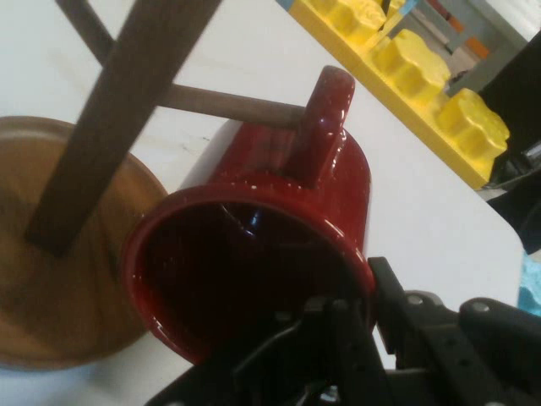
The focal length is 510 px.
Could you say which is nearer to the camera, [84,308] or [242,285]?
[242,285]

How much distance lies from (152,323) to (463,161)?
29.83 inches

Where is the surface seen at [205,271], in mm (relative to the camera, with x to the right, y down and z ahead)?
(-28, 30, 221)

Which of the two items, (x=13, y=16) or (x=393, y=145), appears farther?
(x=393, y=145)

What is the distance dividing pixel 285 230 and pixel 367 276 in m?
0.083

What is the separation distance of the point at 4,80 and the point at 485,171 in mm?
745

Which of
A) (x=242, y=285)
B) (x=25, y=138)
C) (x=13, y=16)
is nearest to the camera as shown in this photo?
(x=242, y=285)

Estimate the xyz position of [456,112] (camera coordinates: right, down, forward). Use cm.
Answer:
(30.6, -14.8, 84.9)

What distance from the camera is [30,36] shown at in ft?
1.180

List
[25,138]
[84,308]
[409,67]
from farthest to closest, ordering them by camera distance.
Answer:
[409,67], [25,138], [84,308]

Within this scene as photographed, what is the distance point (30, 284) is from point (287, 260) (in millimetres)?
127

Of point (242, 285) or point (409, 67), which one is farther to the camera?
point (409, 67)

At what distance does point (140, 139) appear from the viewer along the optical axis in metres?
0.367

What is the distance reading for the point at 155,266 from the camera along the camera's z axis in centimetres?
19.7

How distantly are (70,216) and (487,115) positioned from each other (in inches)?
31.66

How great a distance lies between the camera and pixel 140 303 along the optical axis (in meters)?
0.185

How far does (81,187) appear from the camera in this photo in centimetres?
22.1

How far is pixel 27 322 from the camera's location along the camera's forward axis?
243 mm

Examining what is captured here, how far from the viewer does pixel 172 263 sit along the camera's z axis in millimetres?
207

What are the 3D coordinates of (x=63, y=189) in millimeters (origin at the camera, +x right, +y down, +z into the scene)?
(-90, -6, 224)

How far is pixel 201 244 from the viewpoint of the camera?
0.222 metres

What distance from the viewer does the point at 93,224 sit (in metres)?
0.290

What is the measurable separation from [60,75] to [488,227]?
1.501 ft
